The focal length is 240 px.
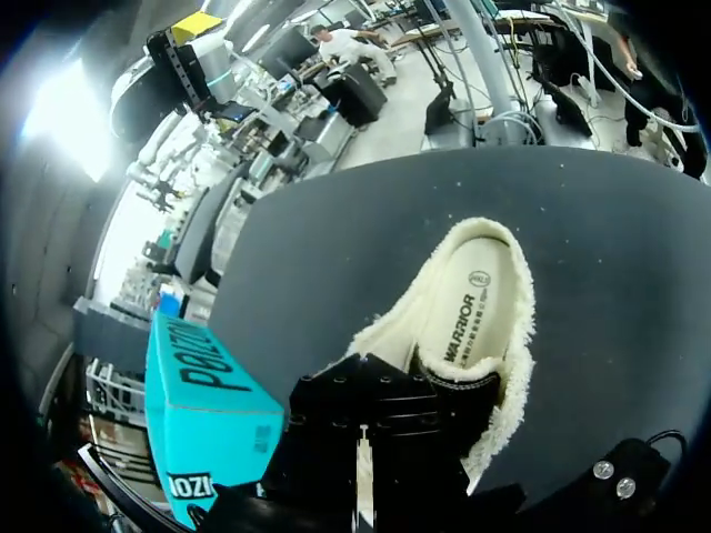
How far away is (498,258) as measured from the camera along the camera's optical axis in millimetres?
149

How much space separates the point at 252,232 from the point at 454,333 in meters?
0.510

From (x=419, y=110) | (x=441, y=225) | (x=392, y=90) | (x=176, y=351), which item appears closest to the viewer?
(x=441, y=225)

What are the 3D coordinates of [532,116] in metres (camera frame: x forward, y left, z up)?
(0.665, -0.768, 0.709)

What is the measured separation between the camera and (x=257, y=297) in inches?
15.39

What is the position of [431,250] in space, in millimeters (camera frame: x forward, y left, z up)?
(225, -68, 22)

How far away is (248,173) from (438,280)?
130.6 cm

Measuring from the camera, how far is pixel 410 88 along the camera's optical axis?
5.815 ft

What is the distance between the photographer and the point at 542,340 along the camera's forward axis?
13.6 centimetres

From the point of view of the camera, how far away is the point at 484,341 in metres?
0.135

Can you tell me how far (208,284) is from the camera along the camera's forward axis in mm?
1067

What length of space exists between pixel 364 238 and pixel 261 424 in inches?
10.54

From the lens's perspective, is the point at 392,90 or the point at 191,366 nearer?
the point at 191,366

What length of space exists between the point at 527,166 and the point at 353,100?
2.039 metres

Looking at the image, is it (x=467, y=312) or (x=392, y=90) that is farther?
(x=392, y=90)

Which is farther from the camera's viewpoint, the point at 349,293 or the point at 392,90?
the point at 392,90

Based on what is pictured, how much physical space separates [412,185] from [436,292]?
163 mm

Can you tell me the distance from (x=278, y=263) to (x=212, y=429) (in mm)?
281

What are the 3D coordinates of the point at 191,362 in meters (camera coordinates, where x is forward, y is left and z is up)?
(0.255, 0.247, -0.129)

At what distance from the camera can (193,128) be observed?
4.101ft

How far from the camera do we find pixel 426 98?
1570 mm

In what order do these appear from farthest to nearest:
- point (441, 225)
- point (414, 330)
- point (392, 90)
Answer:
point (392, 90) → point (441, 225) → point (414, 330)

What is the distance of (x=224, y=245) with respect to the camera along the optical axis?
1089mm
